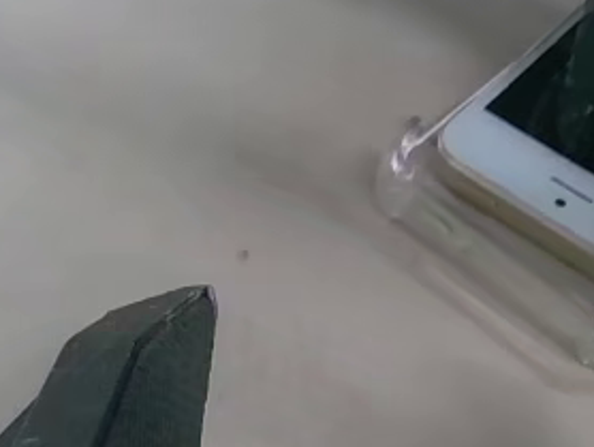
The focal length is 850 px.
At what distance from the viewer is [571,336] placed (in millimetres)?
138

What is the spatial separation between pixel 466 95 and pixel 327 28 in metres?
0.036

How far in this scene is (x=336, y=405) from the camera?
0.125 meters

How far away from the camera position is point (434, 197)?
15.9 centimetres

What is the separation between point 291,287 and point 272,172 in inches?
1.11

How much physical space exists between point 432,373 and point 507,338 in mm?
16

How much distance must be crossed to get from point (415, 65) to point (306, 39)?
0.025 m

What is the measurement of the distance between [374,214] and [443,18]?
67 mm

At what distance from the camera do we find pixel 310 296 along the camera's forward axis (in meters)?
0.141

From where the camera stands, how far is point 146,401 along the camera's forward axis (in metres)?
0.075

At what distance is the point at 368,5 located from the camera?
20.2 cm

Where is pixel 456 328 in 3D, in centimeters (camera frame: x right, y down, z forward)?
(2.7, 1.7, 13.8)

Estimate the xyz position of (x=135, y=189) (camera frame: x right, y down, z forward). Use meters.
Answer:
(-0.029, -0.006, 0.155)

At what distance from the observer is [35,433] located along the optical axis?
0.068m

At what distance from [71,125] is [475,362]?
88mm

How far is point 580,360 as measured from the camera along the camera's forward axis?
134 mm

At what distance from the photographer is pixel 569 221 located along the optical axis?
14.5 centimetres

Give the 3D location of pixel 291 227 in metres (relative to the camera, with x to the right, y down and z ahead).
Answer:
(-0.001, 0.001, 0.152)
